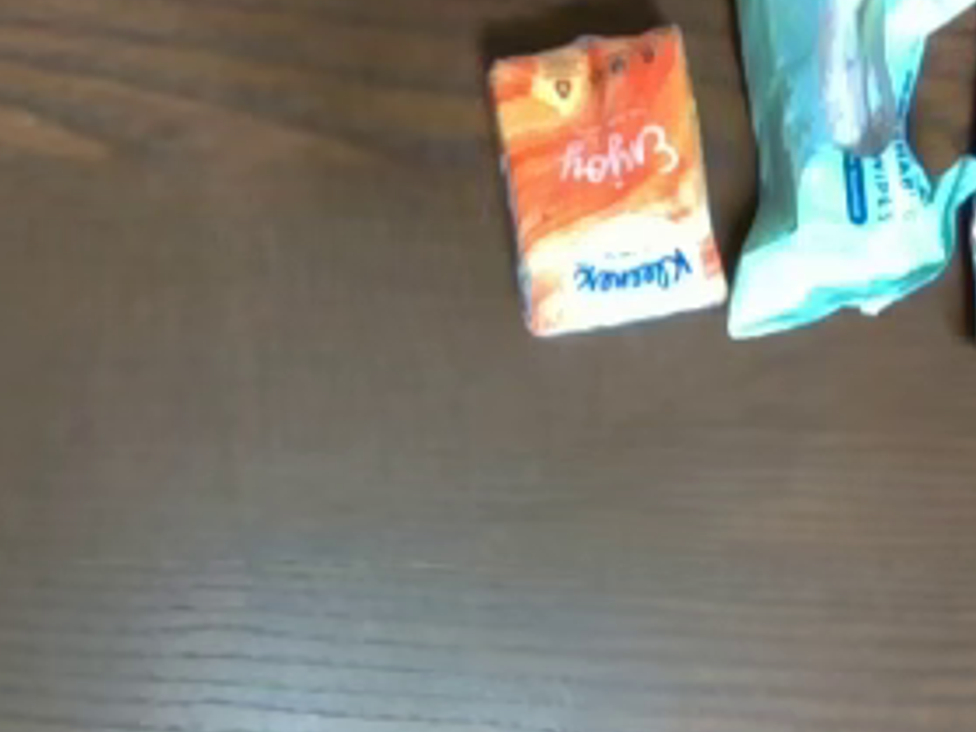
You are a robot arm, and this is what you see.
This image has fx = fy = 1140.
Measure the width of the small orange packet from the image. Answer in centimeters.
Answer: ~4.9 cm.
The small orange packet: how long, in centimeters?
Answer: ~7.4 cm.
